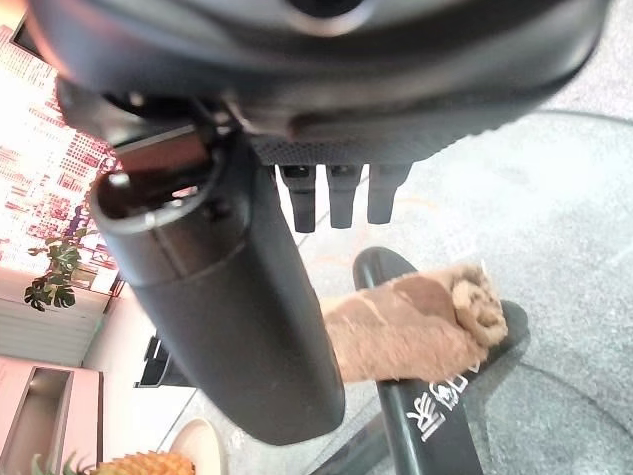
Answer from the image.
1. Work out how much farther the point at (491, 234) lies from the camera than the point at (592, 213) does. I need it in metres. No need to be exact.
The point at (491, 234) is farther by 0.10 meters.
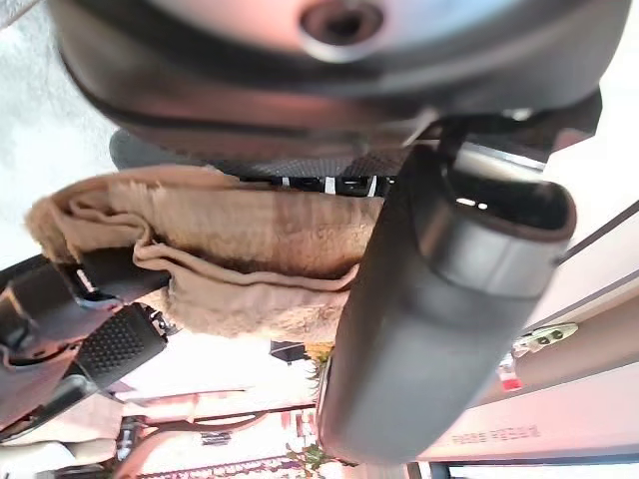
2. Work out how much farther the point at (23, 158) lies from the camera than the point at (45, 308) does. I need it in metres. No need to be exact.
The point at (23, 158) is farther by 0.57 meters.
